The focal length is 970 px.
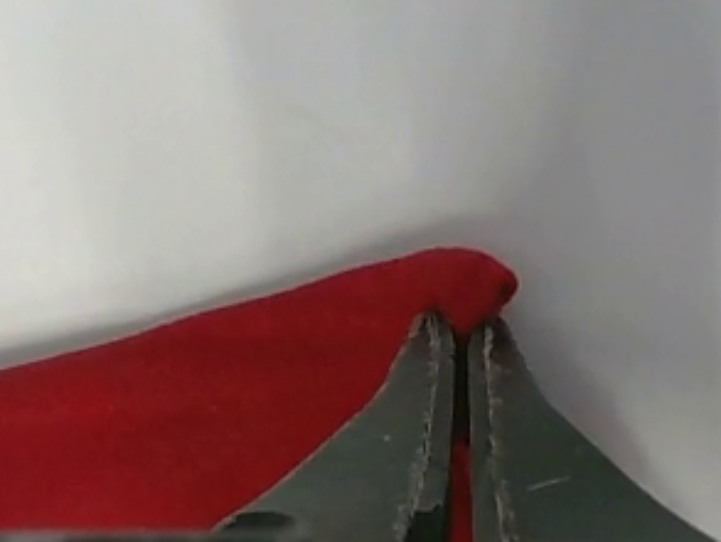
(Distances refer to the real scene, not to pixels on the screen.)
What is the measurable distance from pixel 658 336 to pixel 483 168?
0.130 ft

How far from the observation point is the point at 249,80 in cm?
17.1

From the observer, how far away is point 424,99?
160 mm

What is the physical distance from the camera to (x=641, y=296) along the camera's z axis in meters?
0.15

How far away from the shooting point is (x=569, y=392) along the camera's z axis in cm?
16.1

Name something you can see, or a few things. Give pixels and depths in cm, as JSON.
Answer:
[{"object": "red shirt", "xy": [35, 432], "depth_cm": 20.5}]

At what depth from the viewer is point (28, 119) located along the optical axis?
0.19 metres

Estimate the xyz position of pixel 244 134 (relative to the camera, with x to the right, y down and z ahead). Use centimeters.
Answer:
(-2.0, -2.4, 17.3)

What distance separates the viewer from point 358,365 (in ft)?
0.56

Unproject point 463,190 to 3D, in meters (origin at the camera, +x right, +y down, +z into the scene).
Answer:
(0.017, -0.013, 0.160)

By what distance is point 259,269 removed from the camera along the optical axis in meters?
0.18

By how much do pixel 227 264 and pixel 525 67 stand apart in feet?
0.21

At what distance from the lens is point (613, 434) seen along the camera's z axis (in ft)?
0.53

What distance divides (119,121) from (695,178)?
0.10 m

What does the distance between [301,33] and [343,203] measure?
29 millimetres
